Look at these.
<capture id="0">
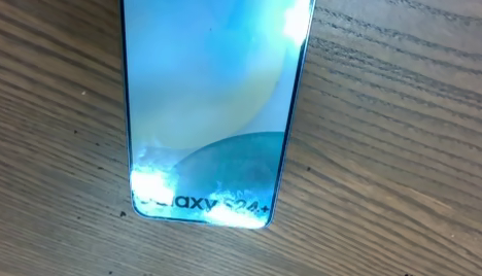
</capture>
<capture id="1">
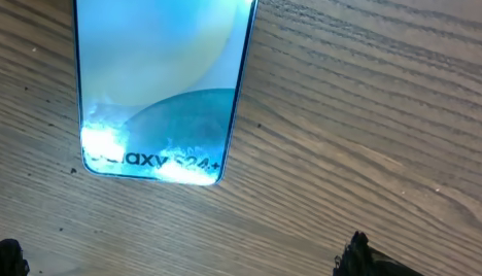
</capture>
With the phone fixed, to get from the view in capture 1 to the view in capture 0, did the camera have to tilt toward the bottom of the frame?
No
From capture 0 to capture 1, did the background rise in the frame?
Yes
